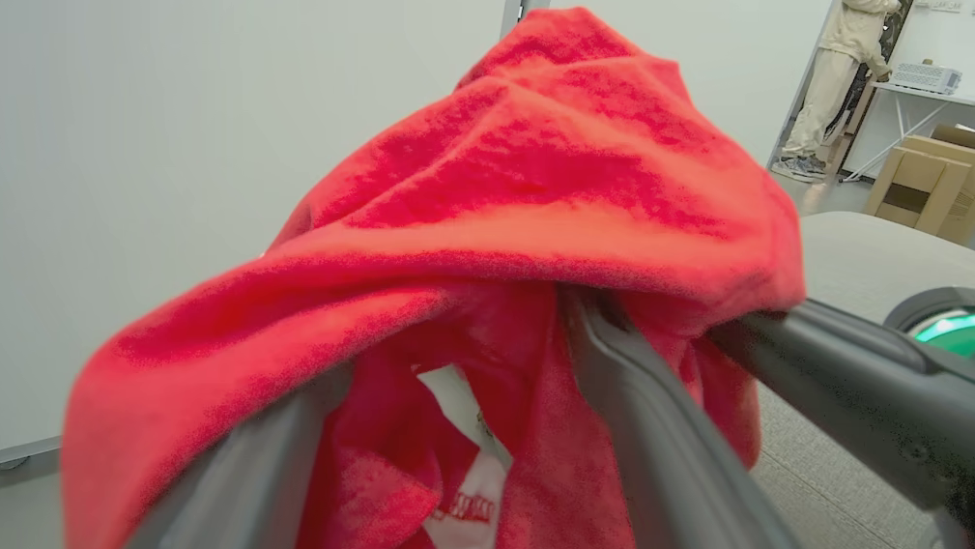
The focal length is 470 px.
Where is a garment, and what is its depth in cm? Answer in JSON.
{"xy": [833, 70], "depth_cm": 299.0}
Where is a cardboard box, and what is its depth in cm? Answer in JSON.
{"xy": [919, 183], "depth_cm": 218.6}
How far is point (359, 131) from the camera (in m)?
0.62
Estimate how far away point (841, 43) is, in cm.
294.0
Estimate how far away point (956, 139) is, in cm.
243.9
